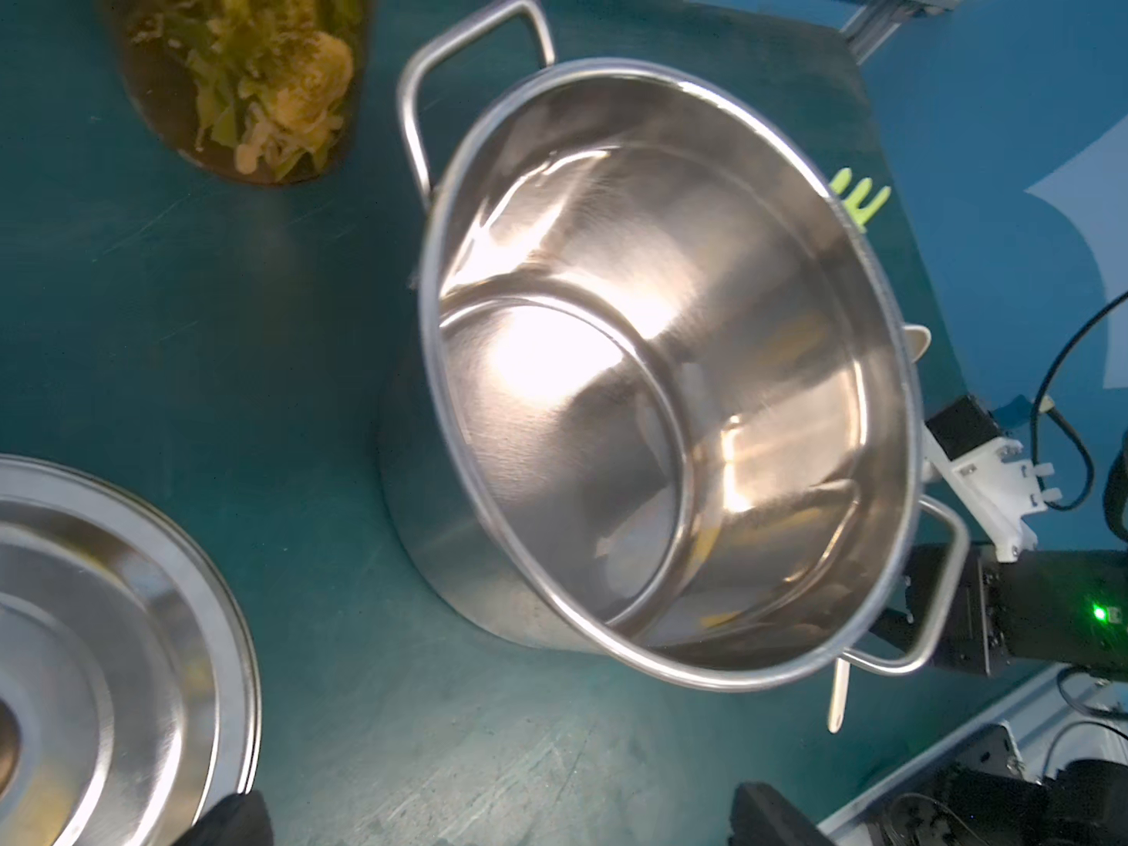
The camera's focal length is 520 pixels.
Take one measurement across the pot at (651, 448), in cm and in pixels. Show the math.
Actual size ≈ 24.2 cm
Edges: (664, 679), (695, 78)
Size in the image = sqrt((695 - 664)^2 + (679 - 78)^2) = 602 px
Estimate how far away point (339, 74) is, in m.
0.288
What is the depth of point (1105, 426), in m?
0.520
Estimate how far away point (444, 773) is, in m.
0.311
